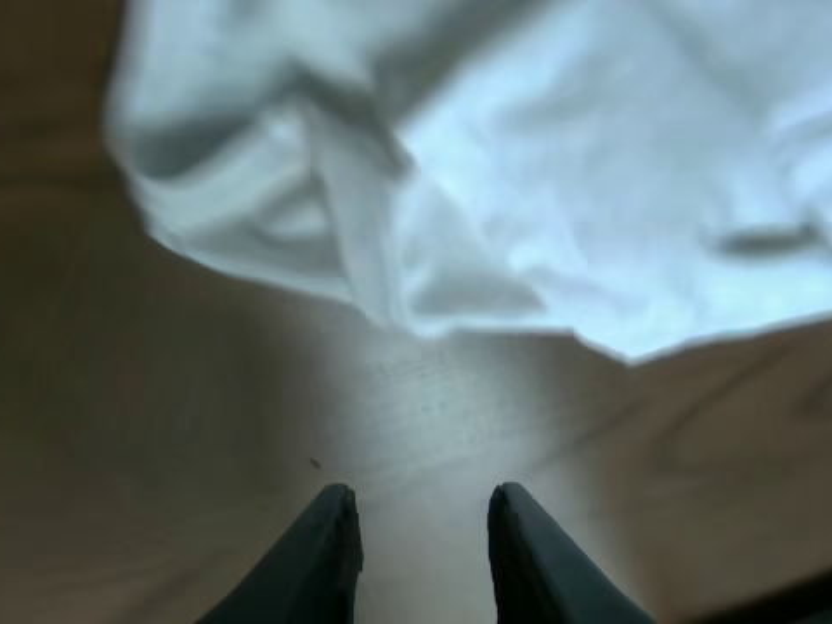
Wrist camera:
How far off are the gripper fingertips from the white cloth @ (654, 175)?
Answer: Roughly 197mm
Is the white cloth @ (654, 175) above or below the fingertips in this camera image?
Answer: Above
